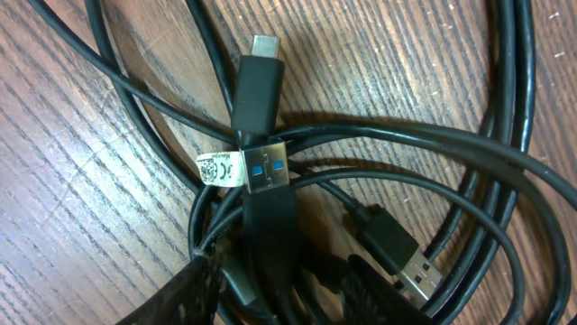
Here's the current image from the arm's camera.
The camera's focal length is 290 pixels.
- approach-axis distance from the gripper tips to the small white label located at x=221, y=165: 1.1 cm
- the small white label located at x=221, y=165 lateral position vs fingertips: 2.0 cm to the left
